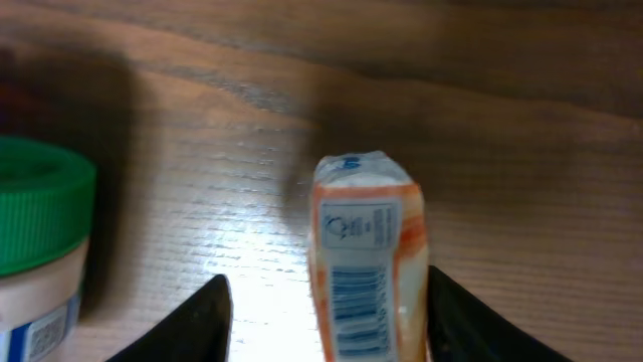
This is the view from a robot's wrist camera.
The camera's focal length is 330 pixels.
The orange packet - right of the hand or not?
yes
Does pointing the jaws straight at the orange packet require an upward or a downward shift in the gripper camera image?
up
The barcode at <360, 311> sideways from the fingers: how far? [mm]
right by 10 millimetres
